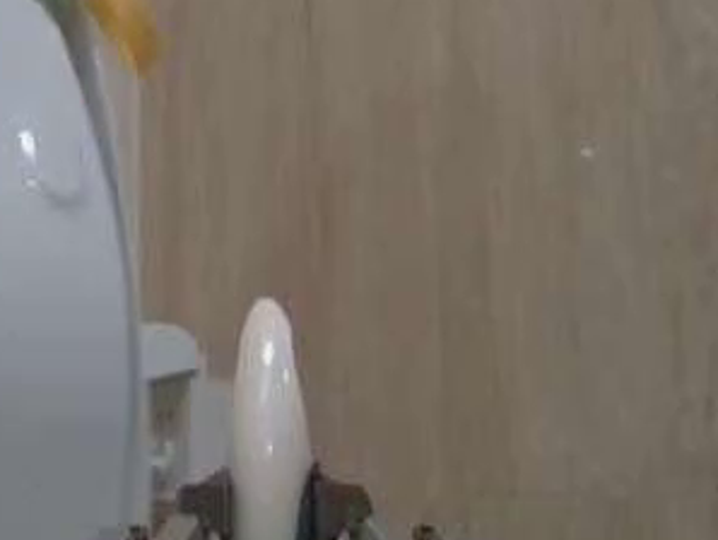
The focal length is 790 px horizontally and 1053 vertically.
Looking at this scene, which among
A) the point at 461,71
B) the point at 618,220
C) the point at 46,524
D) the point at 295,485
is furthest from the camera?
the point at 461,71

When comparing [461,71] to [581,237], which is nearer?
[581,237]

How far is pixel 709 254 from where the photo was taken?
519mm

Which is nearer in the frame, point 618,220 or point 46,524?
point 46,524

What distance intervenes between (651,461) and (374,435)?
214mm

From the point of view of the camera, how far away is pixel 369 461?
65.3 cm

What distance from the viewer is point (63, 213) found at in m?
0.36

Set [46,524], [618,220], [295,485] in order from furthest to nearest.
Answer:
[618,220]
[46,524]
[295,485]

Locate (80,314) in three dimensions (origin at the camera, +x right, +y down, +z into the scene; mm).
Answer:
(-130, 16, 348)

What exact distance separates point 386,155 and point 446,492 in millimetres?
214

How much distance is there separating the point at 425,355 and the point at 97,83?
1.043 feet

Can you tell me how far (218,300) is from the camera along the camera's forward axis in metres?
0.78

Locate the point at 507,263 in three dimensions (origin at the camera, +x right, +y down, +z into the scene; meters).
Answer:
(0.105, -0.003, 0.599)

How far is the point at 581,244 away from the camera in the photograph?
0.57 meters

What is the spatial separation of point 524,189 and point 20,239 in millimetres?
377

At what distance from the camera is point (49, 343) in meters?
0.34

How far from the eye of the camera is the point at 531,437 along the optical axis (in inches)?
22.66

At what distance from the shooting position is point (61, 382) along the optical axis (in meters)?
0.34

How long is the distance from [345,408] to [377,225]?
120 mm

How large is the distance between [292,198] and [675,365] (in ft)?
1.14

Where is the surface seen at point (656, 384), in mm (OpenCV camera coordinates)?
(186, 55, 530)

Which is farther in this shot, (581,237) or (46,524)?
(581,237)

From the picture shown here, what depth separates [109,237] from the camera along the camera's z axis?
376 mm
